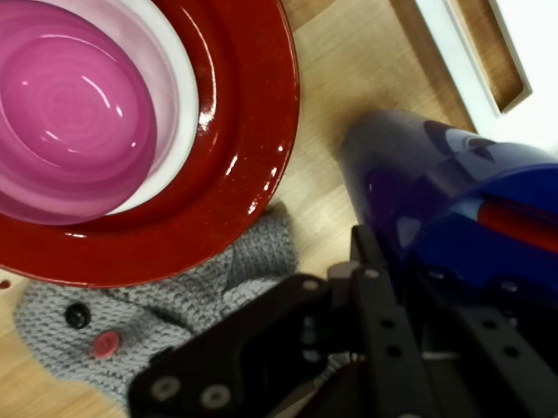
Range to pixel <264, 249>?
0.293 metres.
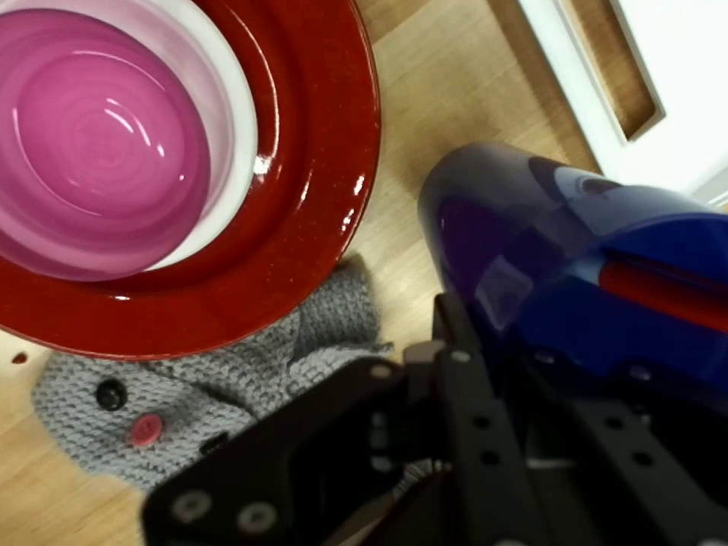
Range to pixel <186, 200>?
0.289 metres.
